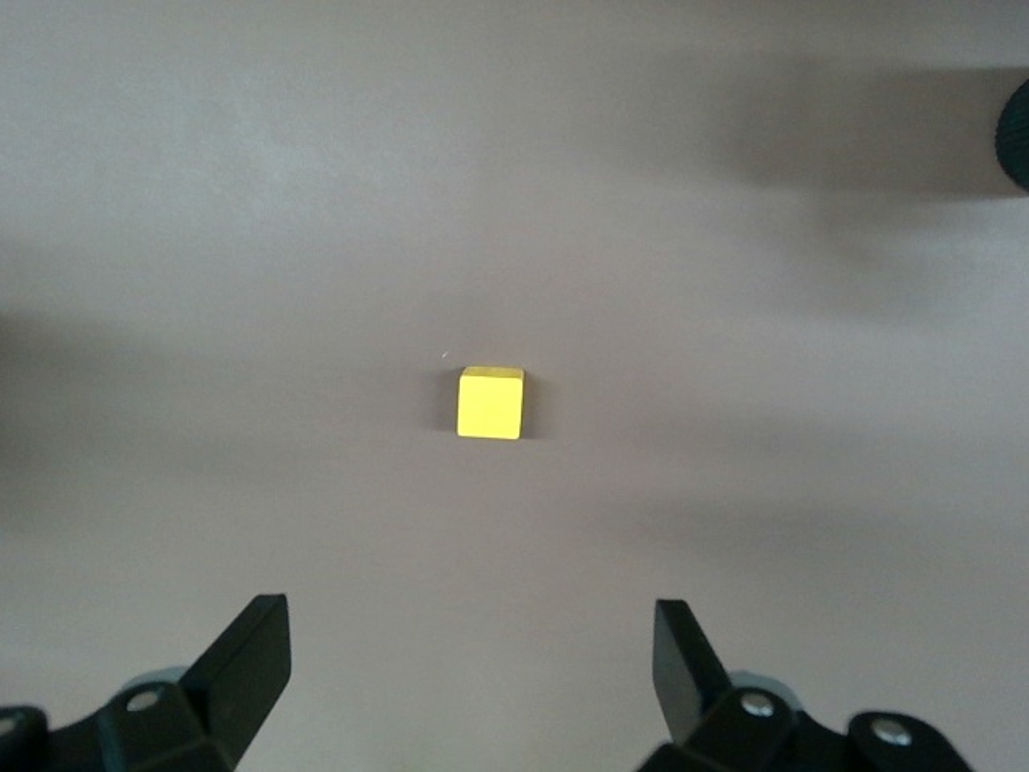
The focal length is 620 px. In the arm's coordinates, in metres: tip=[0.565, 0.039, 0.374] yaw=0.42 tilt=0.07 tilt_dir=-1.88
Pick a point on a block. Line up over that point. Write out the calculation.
Block: at (491, 402)
Going straight down, the gripper lands at: (518, 396)
Error right in the image ≈ -0.022 m
Error up in the image ≈ -0.005 m
Image right, in the arm's axes = (cos(yaw), sin(yaw)) = (cos(0.42), sin(0.42)) = (0.913, 0.408)
Image up, in the arm's axes = (-sin(yaw), cos(yaw)) = (-0.408, 0.913)
Move = error right × image right + error up × image up = -0.022 × (0.913, 0.408) + (-0.005) × (-0.408, 0.913) = (-0.018, -0.014) m
Target = tip + move = (0.565, 0.039) + (-0.018, -0.014) = (0.547, 0.025) m
Length of the move = √((-0.018)² + (-0.014)²) = 0.023 m
Lined up to begin with (within 0.02 m)? 0.023 ≥ 0.02, so no
